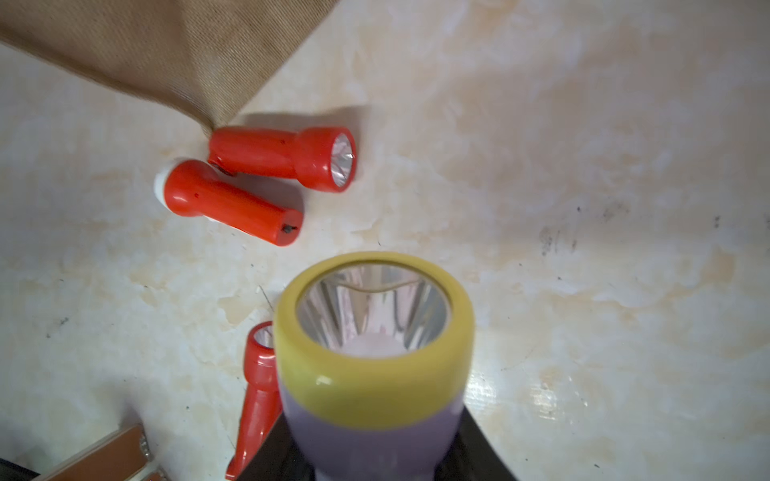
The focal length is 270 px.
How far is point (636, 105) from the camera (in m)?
0.171
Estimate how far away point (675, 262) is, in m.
0.165
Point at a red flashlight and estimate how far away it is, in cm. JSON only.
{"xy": [311, 156], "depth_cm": 18.7}
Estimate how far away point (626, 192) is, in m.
0.172
